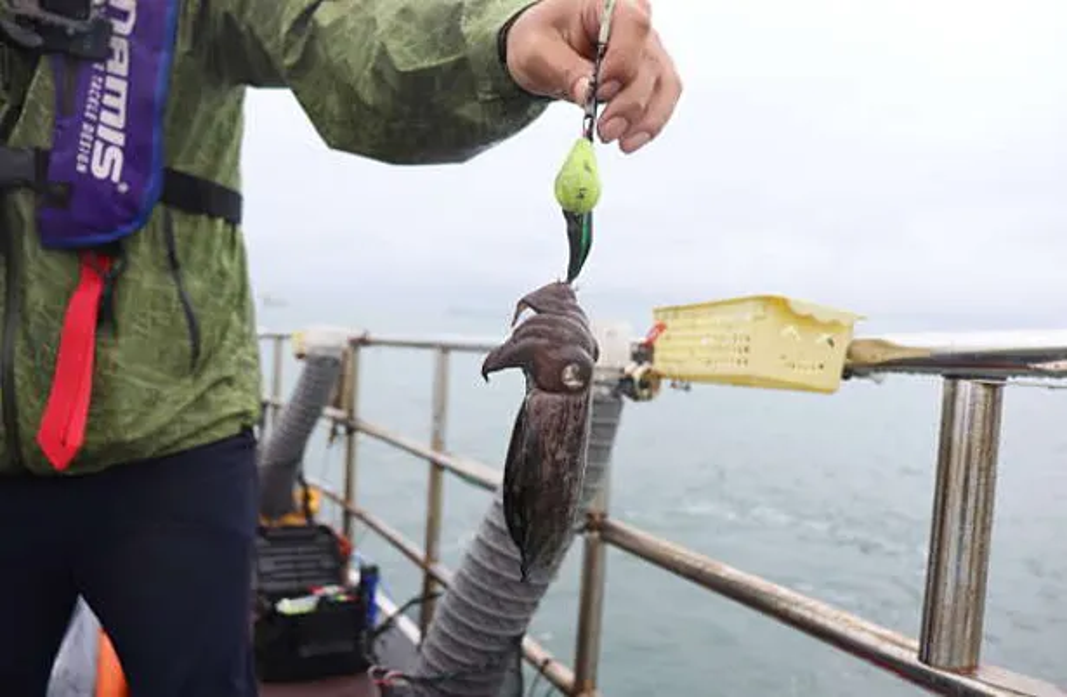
the life vest strap seen at (75,364) aperture needed - 3.5cm
the life vest strap seen at (75,364) maximum length - 20.9cm
length estimate for the squid seen at (545,423) - 24.1cm
the life vest strap seen at (75,364) depth from viewpoint - 105.7cm
